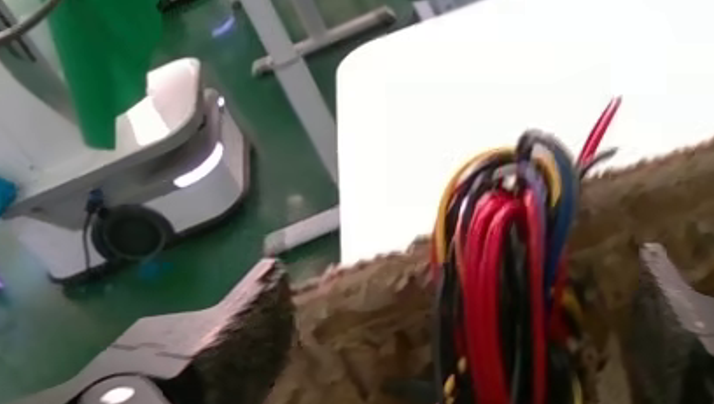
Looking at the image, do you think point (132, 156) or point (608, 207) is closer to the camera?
point (608, 207)

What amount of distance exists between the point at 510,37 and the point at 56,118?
1.308 meters

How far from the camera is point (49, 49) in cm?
180.8

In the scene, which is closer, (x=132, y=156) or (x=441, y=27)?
(x=441, y=27)

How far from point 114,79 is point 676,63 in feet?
3.408

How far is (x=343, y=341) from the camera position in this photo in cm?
18.4

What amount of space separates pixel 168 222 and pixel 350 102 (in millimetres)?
1201

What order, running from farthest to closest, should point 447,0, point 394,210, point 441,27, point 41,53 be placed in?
point 41,53, point 447,0, point 441,27, point 394,210

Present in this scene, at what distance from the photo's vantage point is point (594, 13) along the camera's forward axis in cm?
78.2

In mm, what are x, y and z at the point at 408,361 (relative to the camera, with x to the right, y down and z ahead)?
(13, 39, 186)

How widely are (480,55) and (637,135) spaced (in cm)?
24.2

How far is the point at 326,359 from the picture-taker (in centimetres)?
18.6

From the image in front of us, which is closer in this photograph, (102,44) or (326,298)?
(326,298)

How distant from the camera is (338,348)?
185mm

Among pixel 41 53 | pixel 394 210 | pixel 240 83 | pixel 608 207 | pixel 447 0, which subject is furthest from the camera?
pixel 240 83

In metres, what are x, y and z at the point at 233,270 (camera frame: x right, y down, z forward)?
(-0.289, 0.163, 1.826)

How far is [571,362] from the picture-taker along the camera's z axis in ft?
0.542

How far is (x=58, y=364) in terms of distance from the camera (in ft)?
6.114

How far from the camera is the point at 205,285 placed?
182.7 centimetres

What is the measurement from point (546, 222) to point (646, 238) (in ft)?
0.160

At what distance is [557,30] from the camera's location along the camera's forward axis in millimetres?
784

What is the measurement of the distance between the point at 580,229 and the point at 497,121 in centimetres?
53.5

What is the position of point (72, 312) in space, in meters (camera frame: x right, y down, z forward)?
(-0.729, 0.286, 2.000)
